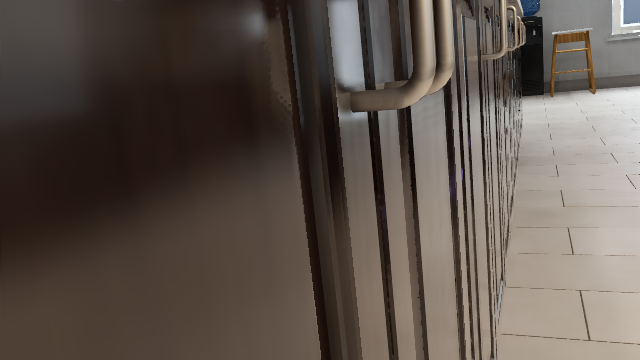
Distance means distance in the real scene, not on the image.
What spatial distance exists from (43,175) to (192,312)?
0.178ft

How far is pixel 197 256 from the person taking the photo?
0.137 metres

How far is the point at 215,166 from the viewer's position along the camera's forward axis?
14.5cm

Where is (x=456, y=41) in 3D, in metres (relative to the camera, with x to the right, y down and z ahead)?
(0.154, -0.156, 0.619)

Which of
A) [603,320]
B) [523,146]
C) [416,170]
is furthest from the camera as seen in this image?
[523,146]

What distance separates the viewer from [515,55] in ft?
8.952

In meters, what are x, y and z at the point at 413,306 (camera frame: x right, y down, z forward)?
(0.067, 0.091, 0.395)

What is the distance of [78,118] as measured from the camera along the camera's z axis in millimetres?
102

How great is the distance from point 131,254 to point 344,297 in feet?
0.484

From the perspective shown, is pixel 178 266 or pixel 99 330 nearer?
pixel 99 330

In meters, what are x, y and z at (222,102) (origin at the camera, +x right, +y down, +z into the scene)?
(-0.026, -0.021, 0.149)

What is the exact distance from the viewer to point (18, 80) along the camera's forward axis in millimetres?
90

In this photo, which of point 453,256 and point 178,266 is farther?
point 453,256

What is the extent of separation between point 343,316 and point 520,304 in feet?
4.629

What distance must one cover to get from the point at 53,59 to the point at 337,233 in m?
0.161

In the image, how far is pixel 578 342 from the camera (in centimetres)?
130.1

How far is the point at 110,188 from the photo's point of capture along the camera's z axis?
0.109 meters

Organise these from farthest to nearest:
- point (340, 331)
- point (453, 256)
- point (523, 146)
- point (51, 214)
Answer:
point (523, 146), point (453, 256), point (340, 331), point (51, 214)

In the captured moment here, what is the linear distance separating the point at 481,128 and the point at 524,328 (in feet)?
2.341

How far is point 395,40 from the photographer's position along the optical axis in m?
0.360

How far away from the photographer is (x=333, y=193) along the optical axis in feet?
0.781

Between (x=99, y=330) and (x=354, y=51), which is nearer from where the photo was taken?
(x=99, y=330)

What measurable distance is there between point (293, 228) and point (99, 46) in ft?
0.327
